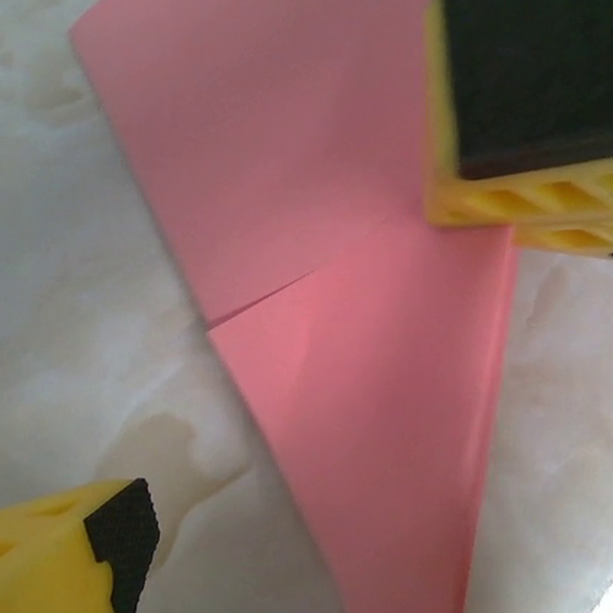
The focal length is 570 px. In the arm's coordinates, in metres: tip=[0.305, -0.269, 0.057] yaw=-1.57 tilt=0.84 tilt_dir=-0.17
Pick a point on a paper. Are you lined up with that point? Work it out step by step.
Paper: at (360, 388)
Spot straight below the gripper: (364, 515)
Offset right in the image ≈ -0.002 m
Offset up in the image ≈ 0.029 m
Image right, in the arm's axes = (cos(yaw), sin(yaw)) = (cos(-1.57), sin(-1.57)) = (0.001, -1.000)
Image up, in the arm's axes = (-sin(yaw), cos(yaw)) = (1.000, 0.001)
Move = offset right × image right + offset up × image up = -0.002 × (0.001, -1.000) + 0.029 × (1.000, 0.001) = (0.029, 0.002) m
Goal = tip + move = (0.305, -0.269) + (0.029, 0.002) = (0.334, -0.267) m
Length of the move = √(0.029² + 0.002²) = 0.029 m
Lined up (within 0.02 m)? 0.029 ≥ 0.02, so no
